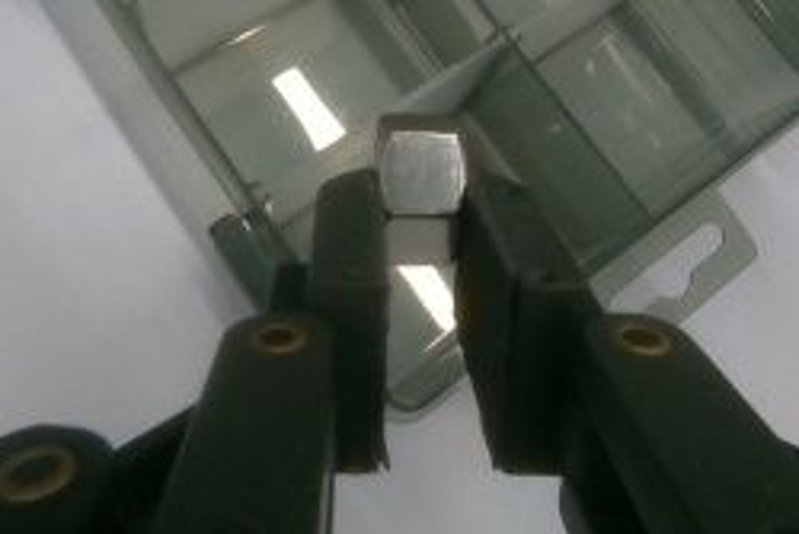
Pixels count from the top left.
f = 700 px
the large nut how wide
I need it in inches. 0.4
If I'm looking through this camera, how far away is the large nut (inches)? 3.7
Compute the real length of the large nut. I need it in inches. 0.8
